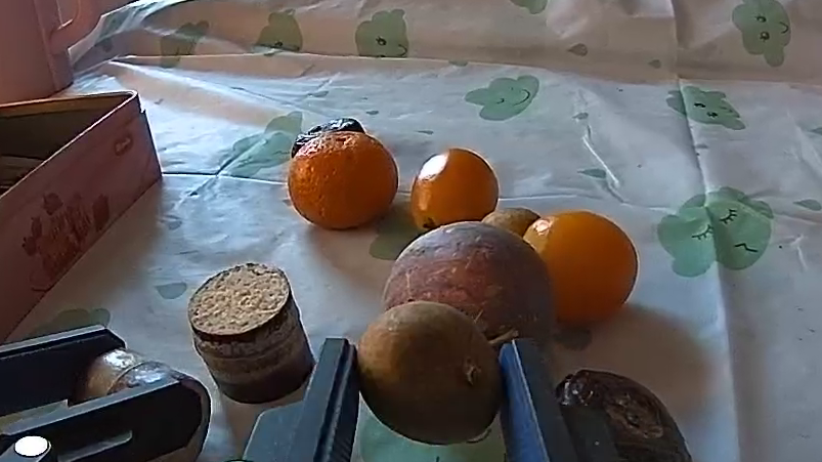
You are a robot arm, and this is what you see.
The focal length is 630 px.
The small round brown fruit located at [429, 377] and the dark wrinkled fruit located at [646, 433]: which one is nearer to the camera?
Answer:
The small round brown fruit.
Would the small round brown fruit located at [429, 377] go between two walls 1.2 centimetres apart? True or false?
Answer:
False.
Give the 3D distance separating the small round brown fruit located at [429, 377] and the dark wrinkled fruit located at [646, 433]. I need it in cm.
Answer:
~6.1 centimetres.
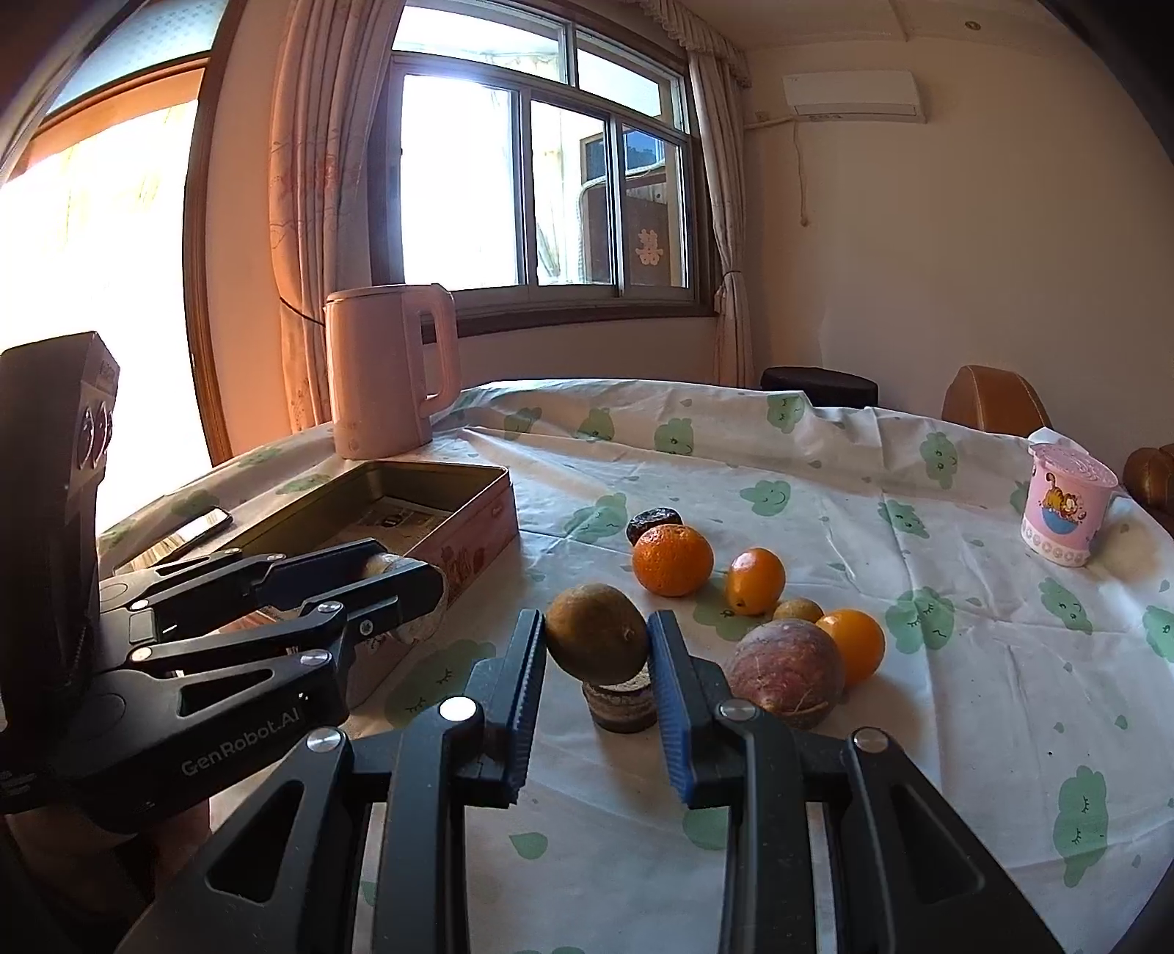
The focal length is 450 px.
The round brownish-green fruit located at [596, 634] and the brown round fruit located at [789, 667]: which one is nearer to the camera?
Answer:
The round brownish-green fruit.
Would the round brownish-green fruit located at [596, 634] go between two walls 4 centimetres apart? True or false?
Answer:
True.
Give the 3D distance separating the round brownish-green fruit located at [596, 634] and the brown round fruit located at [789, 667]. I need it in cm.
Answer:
~8.6 centimetres.
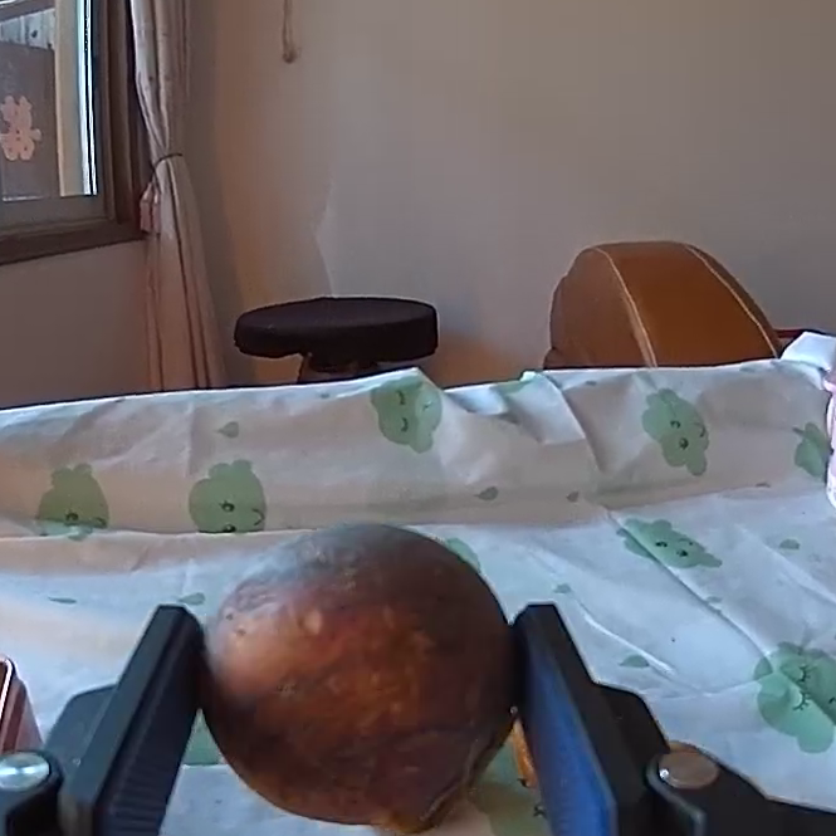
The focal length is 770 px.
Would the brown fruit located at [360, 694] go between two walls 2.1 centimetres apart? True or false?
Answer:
False.
